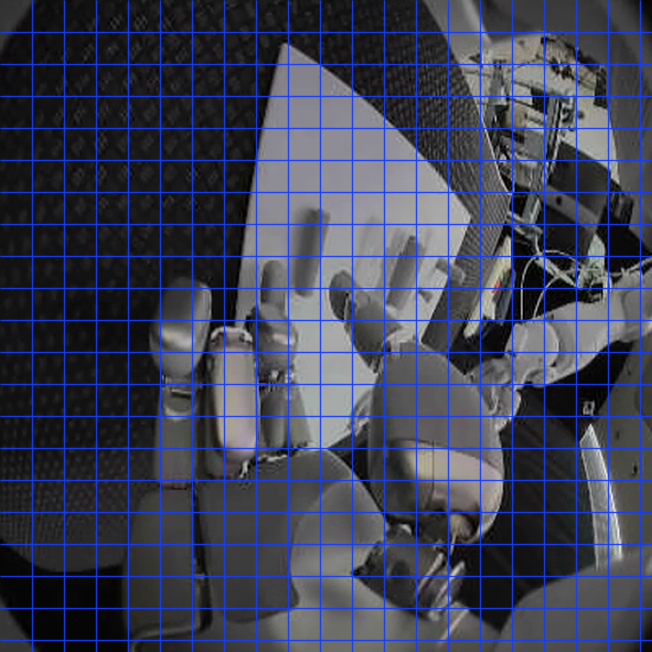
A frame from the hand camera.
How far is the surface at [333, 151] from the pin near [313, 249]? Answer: Estimated: 56 mm.
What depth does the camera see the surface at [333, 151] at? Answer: The surface at [333, 151] sits about 130 mm away.
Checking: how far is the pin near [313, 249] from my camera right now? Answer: It's 142 mm away.
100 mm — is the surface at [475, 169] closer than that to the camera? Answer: Nope
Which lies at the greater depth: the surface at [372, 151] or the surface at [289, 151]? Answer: It's the surface at [372, 151].
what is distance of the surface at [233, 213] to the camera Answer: Maybe 115 mm.
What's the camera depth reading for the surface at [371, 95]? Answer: The depth is 127 mm.
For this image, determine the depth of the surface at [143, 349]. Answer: 112 mm or so.
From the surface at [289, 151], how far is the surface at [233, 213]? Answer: About 44 mm.
